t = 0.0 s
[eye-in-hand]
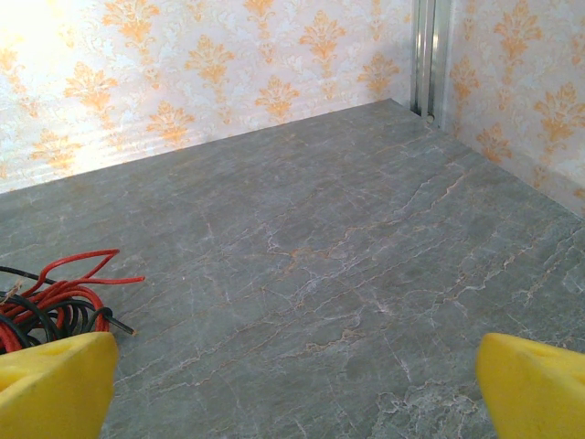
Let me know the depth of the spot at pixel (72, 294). 236 mm
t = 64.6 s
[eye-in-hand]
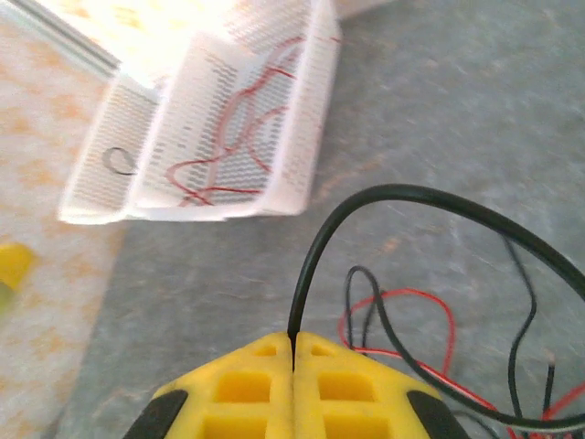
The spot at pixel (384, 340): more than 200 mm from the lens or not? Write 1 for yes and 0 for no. 1
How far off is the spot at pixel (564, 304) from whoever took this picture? 259 mm
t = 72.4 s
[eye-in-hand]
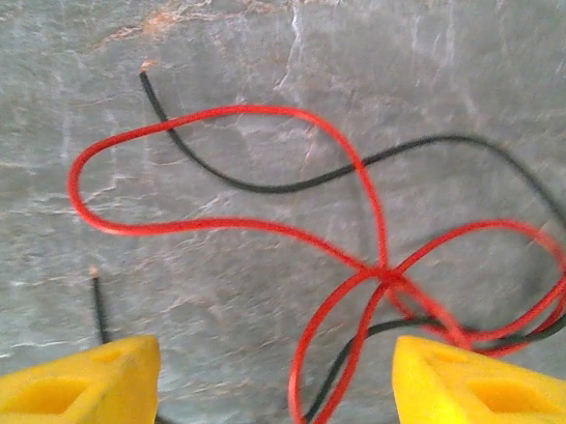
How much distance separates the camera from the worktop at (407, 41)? 179 mm
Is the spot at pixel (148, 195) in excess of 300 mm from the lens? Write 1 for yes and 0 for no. 0
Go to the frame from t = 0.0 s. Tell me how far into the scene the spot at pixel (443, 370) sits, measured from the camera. 186 mm
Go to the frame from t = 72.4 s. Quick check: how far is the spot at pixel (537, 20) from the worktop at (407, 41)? 60 mm
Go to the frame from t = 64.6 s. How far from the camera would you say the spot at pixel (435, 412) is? 57 mm
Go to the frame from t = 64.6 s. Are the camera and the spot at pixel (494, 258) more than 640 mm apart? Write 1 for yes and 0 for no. 0
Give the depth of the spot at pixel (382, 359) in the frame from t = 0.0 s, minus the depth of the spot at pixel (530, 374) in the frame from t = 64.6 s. -61 mm
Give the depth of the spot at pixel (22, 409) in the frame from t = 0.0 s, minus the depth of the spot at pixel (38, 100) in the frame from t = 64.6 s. -582 mm
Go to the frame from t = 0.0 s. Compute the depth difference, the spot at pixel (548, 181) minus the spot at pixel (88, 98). -61 mm
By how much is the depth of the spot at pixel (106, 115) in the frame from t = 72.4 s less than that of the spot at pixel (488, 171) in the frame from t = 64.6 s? 148 mm
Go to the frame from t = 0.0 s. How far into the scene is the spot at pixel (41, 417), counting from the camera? 68 mm
